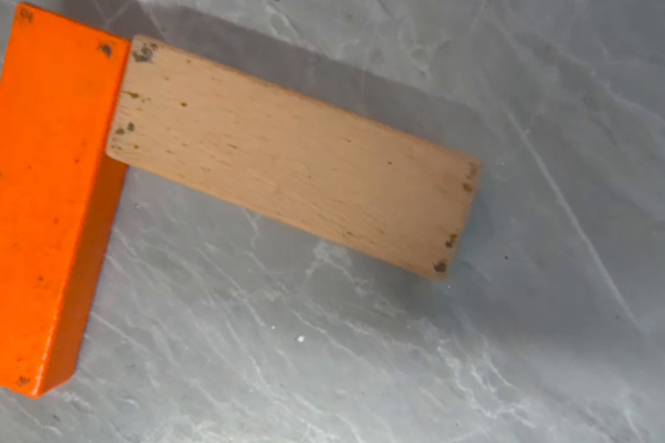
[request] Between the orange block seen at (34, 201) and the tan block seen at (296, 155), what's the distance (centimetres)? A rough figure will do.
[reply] The distance from the orange block seen at (34, 201) to the tan block seen at (296, 155) is 7 cm.
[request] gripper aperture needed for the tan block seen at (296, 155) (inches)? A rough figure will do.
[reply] Edge to edge, the tan block seen at (296, 155) spans 1 in.
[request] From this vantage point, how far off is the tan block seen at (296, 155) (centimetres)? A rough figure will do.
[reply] From the viewpoint of this photo, the tan block seen at (296, 155) is 12 cm away.
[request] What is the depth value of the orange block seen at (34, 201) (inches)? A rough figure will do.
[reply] The camera sees the orange block seen at (34, 201) at a depth of 5 in.
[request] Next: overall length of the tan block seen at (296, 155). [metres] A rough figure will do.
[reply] The physical length of the tan block seen at (296, 155) comes to roughly 0.09 m.
